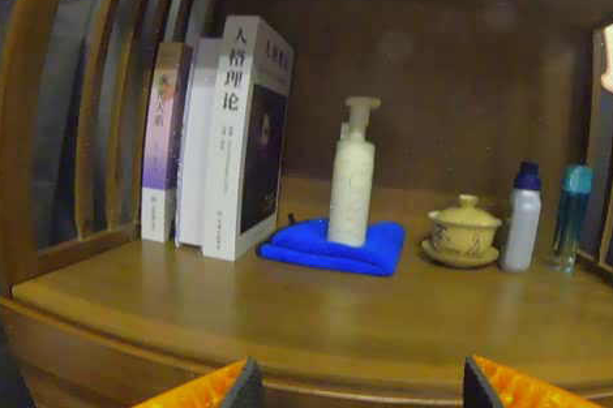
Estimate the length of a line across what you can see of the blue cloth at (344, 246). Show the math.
True size ≈ 13.5 cm
Opposite edges: (269, 242), (401, 250)
Apparent size = √((401 − 269)² + (250 − 242)²) = 132 px
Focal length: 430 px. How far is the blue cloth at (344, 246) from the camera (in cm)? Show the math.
Depth = focal length × true size ÷ apparent size = 430 × 13.5 ÷ 132 = 44.0 cm
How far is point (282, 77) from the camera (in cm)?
47.8
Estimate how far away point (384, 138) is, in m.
0.549
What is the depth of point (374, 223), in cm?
53.9
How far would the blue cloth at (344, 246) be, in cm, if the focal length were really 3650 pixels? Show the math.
Depth = focal length × true size ÷ apparent size = 3650 × 13.5 ÷ 132 = 373.3 cm
